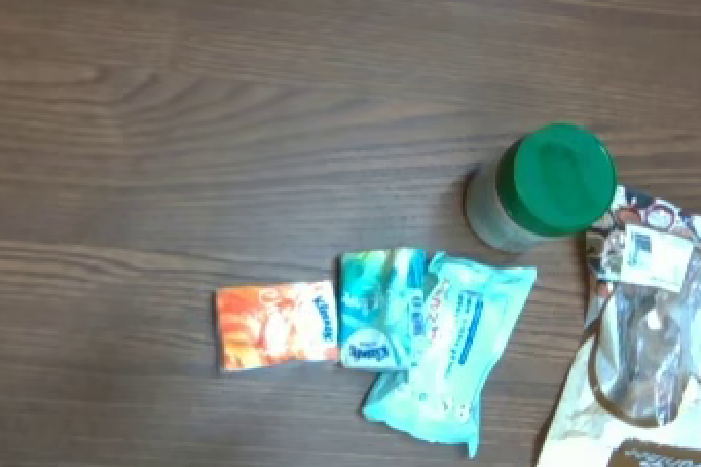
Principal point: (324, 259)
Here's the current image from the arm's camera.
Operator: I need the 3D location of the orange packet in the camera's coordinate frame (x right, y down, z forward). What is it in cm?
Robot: (-2.8, 3.7, 41.1)
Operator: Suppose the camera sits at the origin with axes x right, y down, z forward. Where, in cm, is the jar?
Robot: (12.8, -3.9, 38.9)
